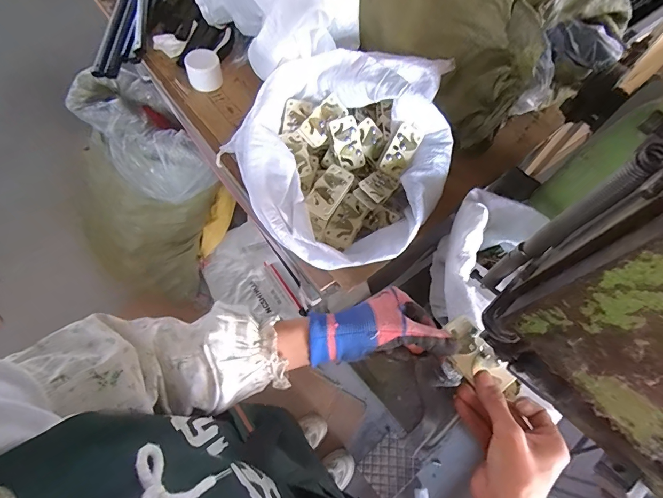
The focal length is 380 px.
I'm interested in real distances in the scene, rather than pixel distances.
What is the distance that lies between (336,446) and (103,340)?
3.778 ft

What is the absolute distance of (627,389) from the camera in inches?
6.51

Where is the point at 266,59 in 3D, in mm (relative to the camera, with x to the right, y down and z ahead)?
(-96, -280, 558)

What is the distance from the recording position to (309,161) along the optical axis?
592mm

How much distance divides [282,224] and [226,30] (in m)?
0.52

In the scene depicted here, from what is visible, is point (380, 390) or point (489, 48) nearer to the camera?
point (489, 48)

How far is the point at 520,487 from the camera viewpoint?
0.30m

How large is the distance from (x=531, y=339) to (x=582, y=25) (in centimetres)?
69.6

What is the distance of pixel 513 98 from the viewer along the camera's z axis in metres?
0.62

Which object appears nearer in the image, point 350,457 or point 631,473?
point 631,473

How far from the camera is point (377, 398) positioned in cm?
133.5

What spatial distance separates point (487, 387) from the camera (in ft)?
1.17

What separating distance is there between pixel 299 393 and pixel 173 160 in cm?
87.9

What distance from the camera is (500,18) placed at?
2.093 ft

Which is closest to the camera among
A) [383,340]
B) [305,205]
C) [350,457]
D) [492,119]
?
[383,340]

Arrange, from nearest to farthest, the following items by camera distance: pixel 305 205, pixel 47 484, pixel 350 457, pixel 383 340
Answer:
1. pixel 47 484
2. pixel 383 340
3. pixel 305 205
4. pixel 350 457

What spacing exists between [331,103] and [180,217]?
0.79m

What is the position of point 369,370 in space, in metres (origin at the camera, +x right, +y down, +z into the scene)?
(0.133, 0.428, 1.341)

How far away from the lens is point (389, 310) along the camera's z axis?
376 millimetres

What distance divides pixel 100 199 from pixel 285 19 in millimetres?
989

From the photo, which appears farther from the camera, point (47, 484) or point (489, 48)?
point (489, 48)

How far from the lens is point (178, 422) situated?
0.30 m

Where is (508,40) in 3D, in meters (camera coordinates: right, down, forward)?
(0.298, -0.351, 0.638)
